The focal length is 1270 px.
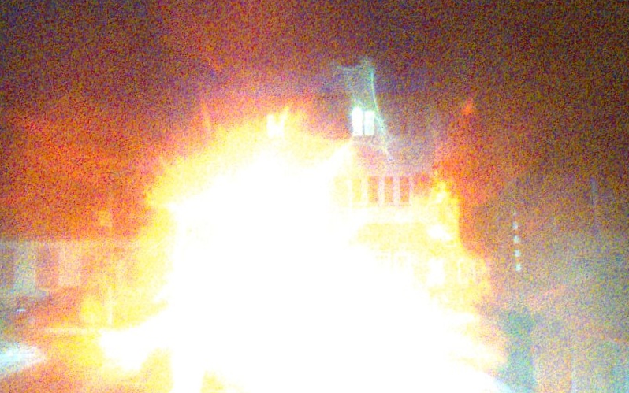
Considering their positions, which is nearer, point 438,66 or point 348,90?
point 438,66

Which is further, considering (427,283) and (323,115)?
(323,115)

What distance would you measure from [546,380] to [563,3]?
8803 mm

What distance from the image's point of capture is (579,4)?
28.2 metres

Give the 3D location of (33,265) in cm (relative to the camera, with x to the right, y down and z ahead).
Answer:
(-1379, 321, 6206)

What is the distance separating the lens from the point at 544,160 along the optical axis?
90.8 feet

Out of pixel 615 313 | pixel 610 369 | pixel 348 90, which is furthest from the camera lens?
pixel 348 90

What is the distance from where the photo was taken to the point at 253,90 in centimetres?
6285

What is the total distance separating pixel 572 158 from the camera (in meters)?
26.6

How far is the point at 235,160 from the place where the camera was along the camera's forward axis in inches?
2450

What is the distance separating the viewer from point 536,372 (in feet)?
55.1

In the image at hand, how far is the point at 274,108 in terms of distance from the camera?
204 feet

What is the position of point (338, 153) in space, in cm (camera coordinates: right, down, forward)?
(113, -194, 6147)

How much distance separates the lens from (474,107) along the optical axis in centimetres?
2501

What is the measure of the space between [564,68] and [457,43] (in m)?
3.96

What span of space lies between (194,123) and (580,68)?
137 ft

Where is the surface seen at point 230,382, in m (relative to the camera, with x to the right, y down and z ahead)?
(-0.70, 1.47, 10.51)

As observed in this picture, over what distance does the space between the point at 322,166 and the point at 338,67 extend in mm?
5908

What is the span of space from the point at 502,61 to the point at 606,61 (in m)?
1.77

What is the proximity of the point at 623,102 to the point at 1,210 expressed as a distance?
56.4m

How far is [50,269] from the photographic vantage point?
62.0m

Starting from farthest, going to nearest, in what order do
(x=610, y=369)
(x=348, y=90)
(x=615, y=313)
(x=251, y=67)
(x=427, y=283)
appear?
(x=251, y=67) > (x=348, y=90) > (x=427, y=283) > (x=615, y=313) > (x=610, y=369)
